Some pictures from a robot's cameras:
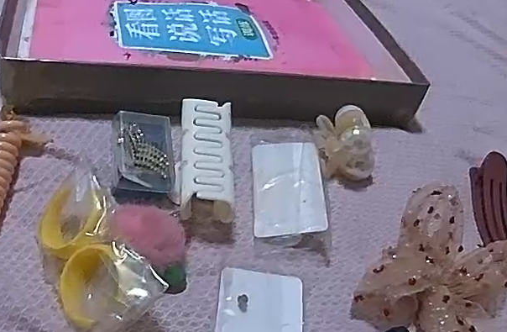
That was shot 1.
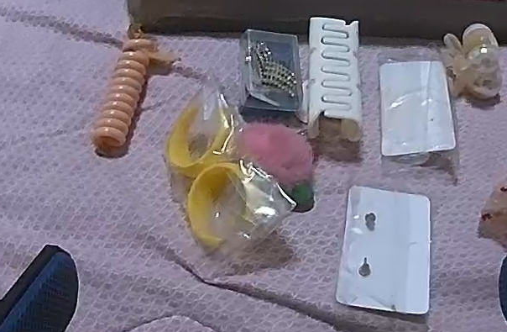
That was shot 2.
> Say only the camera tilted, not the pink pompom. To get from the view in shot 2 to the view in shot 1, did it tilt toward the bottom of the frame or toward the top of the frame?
toward the top of the frame
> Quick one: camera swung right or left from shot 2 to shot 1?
right
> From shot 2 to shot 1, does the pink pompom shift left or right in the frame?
left
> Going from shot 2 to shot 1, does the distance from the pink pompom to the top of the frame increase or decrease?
increase
